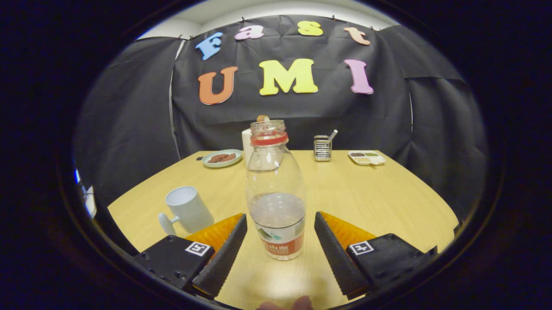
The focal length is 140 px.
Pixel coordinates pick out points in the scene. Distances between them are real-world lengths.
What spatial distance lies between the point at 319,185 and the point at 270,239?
0.283m

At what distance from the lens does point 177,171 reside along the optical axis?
56.8 cm

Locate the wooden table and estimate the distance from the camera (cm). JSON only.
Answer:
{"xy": [379, 193], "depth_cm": 31.2}

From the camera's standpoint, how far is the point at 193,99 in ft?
2.745

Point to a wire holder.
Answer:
[322,147]

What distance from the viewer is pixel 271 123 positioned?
0.123 metres

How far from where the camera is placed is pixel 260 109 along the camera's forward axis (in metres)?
0.789

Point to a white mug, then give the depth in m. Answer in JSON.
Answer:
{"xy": [188, 209], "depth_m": 0.224}

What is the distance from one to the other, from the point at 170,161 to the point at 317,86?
1.226 metres

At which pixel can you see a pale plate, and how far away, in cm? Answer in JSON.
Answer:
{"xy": [222, 158], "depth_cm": 64.2}

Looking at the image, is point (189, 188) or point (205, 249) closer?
point (205, 249)

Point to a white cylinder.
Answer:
[247, 145]

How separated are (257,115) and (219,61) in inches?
25.58

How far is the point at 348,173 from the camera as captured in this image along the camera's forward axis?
44.3 centimetres

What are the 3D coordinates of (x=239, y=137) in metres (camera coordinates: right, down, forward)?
(-0.259, -0.164, 0.865)

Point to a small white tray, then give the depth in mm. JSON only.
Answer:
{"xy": [366, 157], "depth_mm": 521}

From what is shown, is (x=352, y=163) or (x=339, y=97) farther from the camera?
(x=339, y=97)

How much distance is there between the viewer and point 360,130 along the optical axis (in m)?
0.726

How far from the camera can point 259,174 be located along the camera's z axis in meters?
0.125

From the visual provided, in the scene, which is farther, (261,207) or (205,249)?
(261,207)

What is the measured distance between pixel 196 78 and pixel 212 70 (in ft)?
0.518

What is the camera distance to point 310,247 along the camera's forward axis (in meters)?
0.202

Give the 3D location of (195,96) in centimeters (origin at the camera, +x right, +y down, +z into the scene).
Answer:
(-65.0, -56.0, 83.2)
